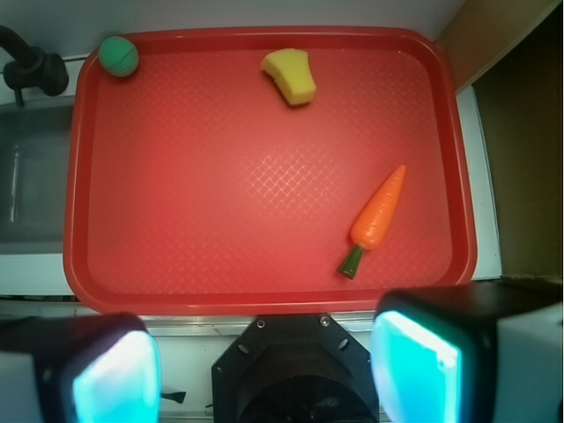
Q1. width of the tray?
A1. 40.9 cm

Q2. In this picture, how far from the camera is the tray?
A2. 30.3 cm

